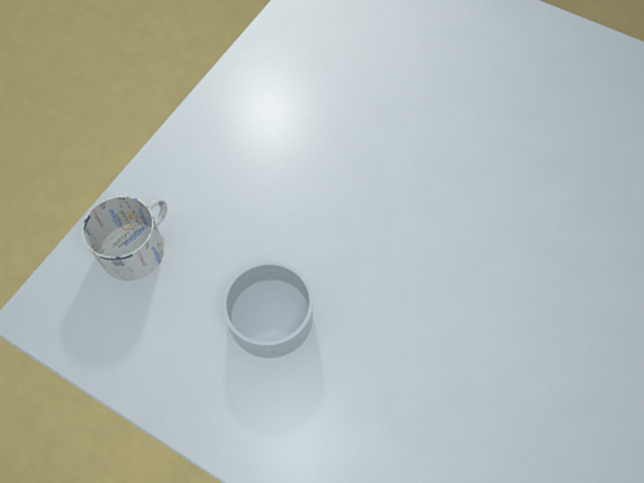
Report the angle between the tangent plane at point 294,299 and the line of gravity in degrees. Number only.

90

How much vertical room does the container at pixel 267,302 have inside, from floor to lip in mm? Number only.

47

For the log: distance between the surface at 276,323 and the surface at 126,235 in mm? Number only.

250

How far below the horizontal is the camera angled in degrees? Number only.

63

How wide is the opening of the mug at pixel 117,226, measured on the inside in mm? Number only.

88

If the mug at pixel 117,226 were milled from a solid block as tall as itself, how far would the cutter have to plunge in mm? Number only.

69

